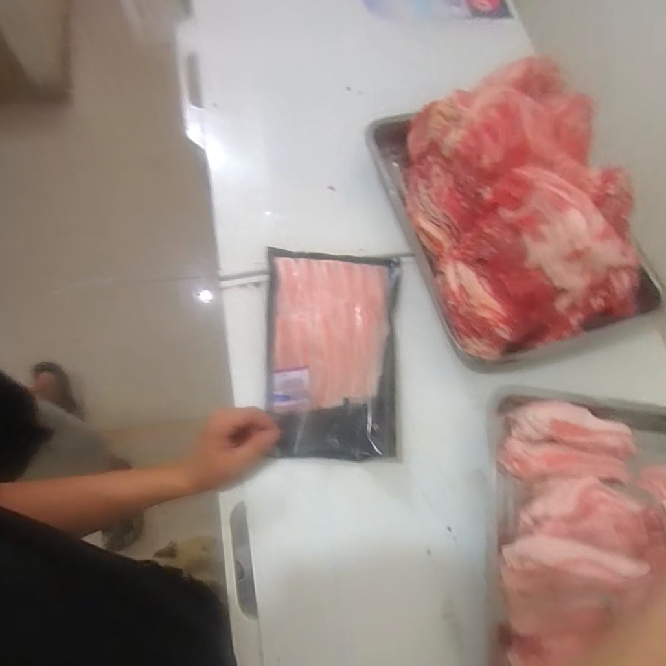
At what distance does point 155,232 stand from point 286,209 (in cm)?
166.4

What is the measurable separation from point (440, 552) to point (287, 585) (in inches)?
7.65

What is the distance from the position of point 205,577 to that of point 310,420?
12.60 inches

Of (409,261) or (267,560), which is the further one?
(409,261)

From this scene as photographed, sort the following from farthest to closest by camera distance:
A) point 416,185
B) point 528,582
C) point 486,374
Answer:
point 416,185, point 486,374, point 528,582

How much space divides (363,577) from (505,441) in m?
0.25

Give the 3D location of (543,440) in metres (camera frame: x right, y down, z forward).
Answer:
(0.275, 0.141, 0.535)

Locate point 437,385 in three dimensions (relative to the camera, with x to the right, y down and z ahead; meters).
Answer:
(0.146, 0.074, 0.574)

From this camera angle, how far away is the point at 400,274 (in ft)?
2.02

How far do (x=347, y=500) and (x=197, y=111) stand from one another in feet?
2.32

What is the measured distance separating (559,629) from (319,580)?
0.29 metres

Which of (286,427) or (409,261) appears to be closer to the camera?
(286,427)

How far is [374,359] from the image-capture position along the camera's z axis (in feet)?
1.88

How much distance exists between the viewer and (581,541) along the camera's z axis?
470 mm

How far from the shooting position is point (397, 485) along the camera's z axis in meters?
0.53

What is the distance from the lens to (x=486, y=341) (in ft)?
1.83

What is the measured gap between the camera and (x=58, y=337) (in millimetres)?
1965

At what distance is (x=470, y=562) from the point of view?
1.605 ft

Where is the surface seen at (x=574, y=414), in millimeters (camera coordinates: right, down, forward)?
(309, 105, 525)

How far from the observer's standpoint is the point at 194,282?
1707 millimetres

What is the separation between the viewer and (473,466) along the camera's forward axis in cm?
53.3

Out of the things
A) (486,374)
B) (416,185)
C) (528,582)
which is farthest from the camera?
(416,185)

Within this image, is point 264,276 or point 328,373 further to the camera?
point 264,276
